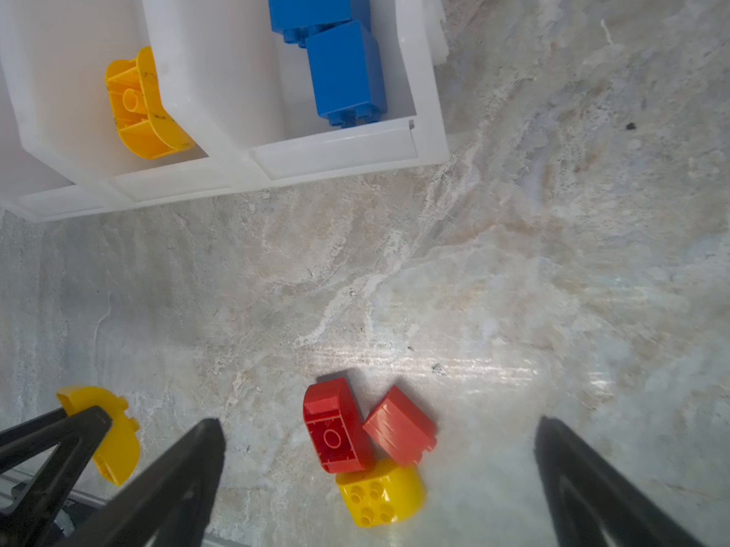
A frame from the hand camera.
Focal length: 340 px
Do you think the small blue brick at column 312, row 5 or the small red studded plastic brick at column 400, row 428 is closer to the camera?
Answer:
small blue brick
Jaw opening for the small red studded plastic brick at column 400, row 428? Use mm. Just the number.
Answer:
39
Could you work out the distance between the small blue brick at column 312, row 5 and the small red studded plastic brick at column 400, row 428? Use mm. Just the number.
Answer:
238
